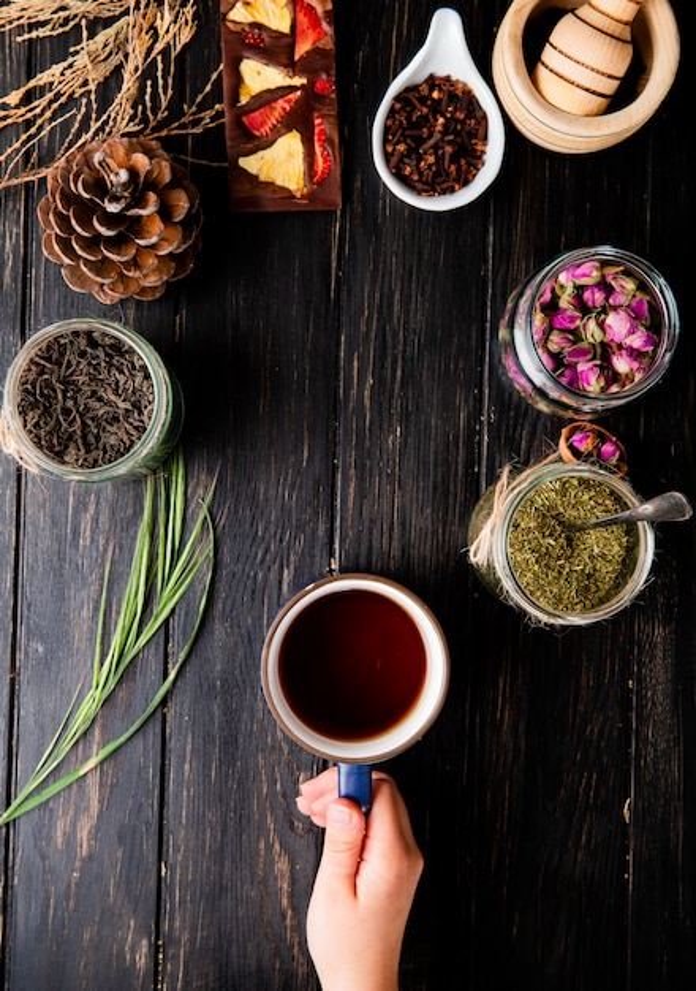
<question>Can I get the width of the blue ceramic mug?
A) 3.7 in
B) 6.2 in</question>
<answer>A) 3.7 in</answer>
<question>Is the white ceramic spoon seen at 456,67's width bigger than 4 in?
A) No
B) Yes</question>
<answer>A) No</answer>
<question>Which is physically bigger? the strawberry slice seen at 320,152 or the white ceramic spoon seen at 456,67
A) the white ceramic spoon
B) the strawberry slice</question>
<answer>A) the white ceramic spoon</answer>
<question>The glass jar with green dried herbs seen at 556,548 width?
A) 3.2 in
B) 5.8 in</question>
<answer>A) 3.2 in</answer>
